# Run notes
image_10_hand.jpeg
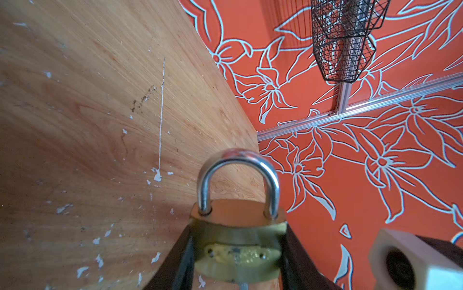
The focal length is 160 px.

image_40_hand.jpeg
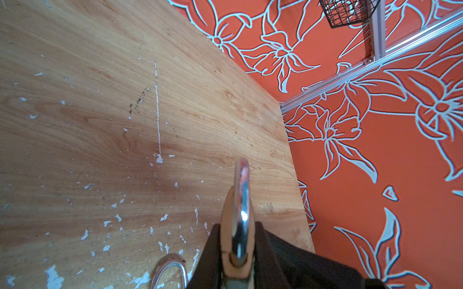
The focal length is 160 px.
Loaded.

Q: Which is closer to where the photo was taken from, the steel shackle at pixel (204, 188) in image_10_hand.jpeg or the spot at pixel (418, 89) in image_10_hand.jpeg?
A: The steel shackle at pixel (204, 188) in image_10_hand.jpeg, I think.
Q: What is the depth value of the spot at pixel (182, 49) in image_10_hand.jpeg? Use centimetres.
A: Estimated at 31.6 cm.
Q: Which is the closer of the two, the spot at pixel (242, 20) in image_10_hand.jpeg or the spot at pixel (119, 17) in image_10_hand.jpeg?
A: The spot at pixel (119, 17) in image_10_hand.jpeg is the nearer one.
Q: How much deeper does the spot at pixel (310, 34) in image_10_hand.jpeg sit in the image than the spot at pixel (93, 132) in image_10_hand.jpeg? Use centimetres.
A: Around 32.5 cm deeper.
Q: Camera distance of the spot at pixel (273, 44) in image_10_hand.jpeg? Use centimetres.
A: 48.3 cm.
